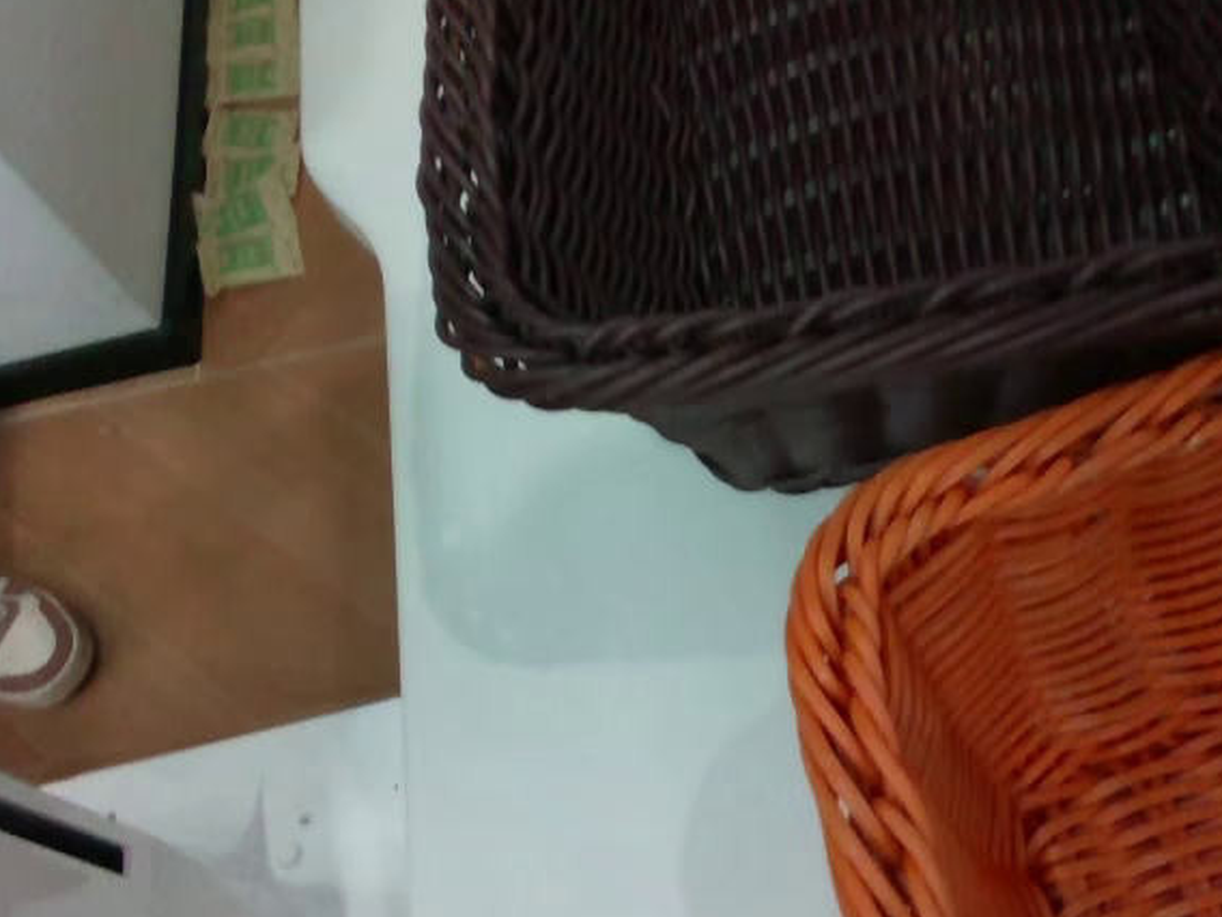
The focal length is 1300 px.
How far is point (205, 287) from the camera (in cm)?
137.7
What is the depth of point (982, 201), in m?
0.356
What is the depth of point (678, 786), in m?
0.323
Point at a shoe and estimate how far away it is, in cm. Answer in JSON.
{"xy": [16, 642], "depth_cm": 119.7}
